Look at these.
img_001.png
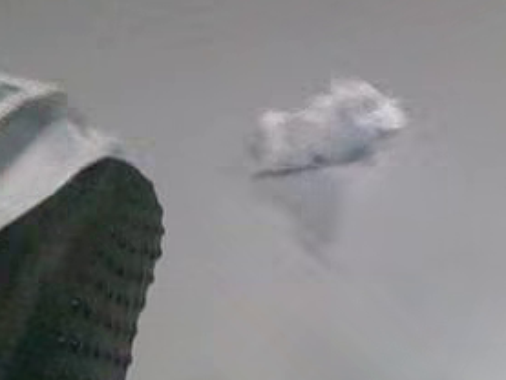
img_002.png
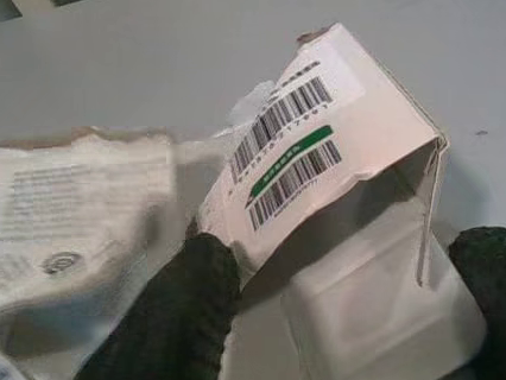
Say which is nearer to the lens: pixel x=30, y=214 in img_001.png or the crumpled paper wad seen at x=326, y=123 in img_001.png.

pixel x=30, y=214 in img_001.png

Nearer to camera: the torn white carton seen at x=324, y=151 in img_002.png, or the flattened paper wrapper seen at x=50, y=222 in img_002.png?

the torn white carton

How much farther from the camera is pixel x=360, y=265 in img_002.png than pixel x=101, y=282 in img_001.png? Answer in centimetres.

2.3 cm

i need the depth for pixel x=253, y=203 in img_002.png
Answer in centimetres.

11.4 cm

